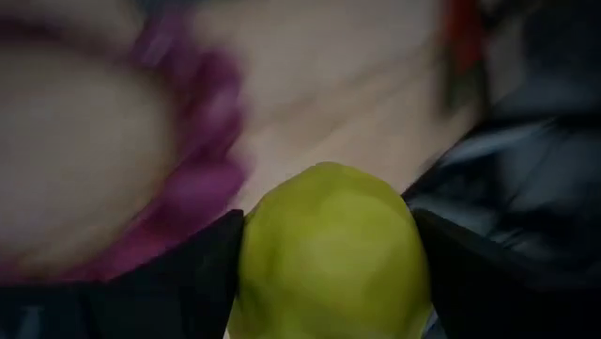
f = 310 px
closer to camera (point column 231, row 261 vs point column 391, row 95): point column 231, row 261
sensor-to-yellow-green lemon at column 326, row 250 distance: 8.1 cm
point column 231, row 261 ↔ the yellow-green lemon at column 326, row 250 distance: 2.8 cm
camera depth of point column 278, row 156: 33.4 cm
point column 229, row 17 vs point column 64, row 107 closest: point column 64, row 107
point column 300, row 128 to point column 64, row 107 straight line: 21.3 cm
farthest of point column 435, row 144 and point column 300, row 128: point column 435, row 144
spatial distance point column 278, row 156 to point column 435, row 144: 31.8 cm
